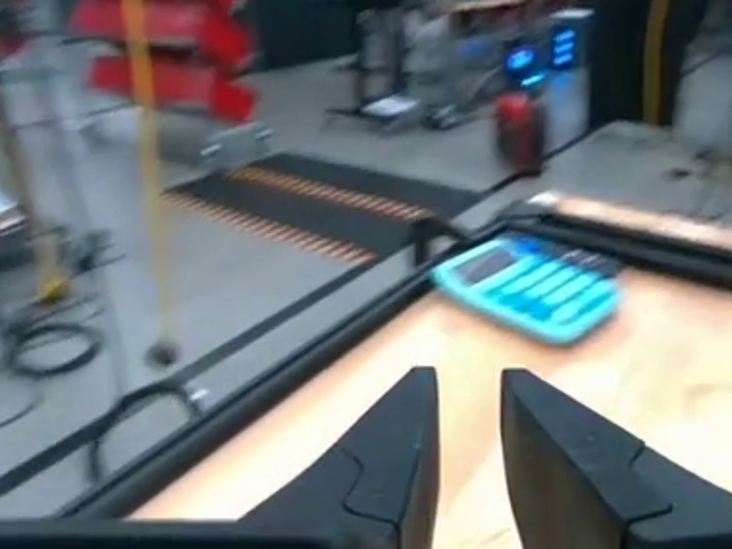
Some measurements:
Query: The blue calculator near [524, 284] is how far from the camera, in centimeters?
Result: About 57.9 cm
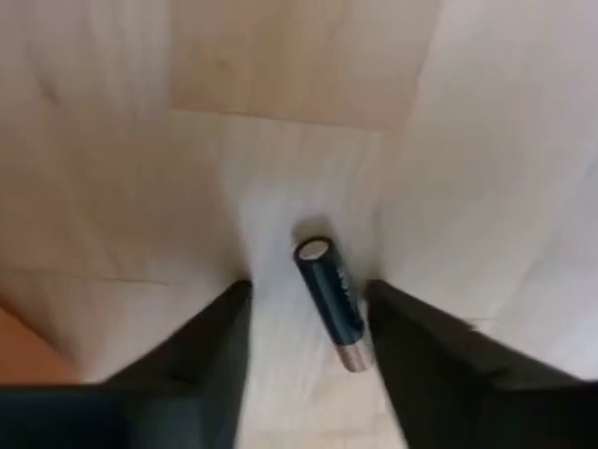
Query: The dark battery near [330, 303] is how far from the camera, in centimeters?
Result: About 8.6 cm
